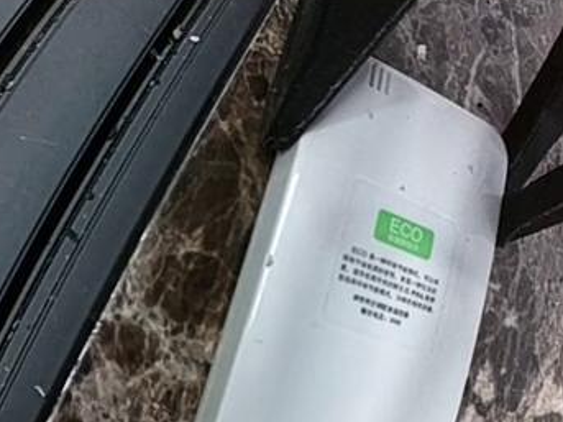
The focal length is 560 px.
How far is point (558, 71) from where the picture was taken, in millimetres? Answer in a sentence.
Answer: Point (558, 71) lies at roughly 128 mm from the camera.
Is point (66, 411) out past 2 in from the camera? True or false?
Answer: true
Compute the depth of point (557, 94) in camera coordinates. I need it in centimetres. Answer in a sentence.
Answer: In this image, the depth of point (557, 94) is roughly 13 cm.
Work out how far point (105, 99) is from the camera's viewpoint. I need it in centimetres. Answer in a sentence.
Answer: The camera is separated from point (105, 99) by 12 cm.
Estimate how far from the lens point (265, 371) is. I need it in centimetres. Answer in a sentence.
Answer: The distance between the lens and point (265, 371) is 10 cm.
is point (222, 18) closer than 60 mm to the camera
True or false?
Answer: false
